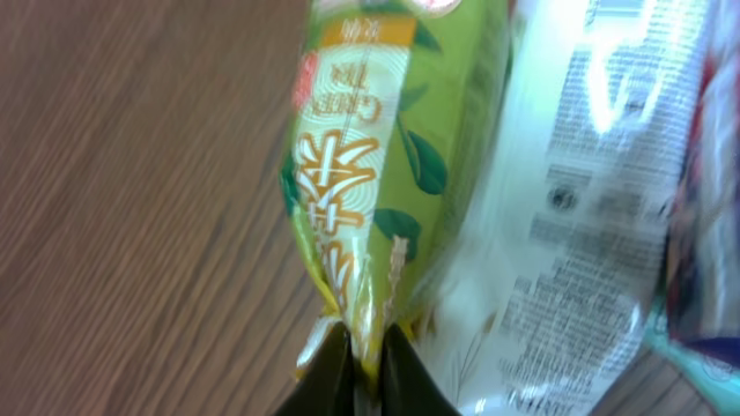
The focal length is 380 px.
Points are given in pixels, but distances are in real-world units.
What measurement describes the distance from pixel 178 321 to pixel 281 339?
0.191 feet

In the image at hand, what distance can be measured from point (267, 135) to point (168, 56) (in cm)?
7.4

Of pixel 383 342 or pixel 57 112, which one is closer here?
pixel 383 342

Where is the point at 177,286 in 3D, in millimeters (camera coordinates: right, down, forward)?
(-97, 41, 191)

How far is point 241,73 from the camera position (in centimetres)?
18.4

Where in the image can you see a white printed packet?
(568,198)

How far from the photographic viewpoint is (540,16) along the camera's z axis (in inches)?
4.49

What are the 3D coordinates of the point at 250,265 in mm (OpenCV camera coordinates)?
(-56, 28, 181)

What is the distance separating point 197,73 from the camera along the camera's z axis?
0.191 metres

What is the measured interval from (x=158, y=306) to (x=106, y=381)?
0.055 metres

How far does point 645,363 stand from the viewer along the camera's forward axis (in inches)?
5.42

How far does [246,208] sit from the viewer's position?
18.2 centimetres

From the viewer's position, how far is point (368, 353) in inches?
3.18

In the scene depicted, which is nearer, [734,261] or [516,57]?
[734,261]

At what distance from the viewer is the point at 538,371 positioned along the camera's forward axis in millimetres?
116

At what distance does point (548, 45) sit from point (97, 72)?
22.7 cm

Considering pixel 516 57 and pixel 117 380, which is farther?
pixel 117 380

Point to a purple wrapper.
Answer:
(705,231)

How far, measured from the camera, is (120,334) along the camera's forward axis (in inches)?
7.87

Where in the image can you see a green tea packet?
(370,150)
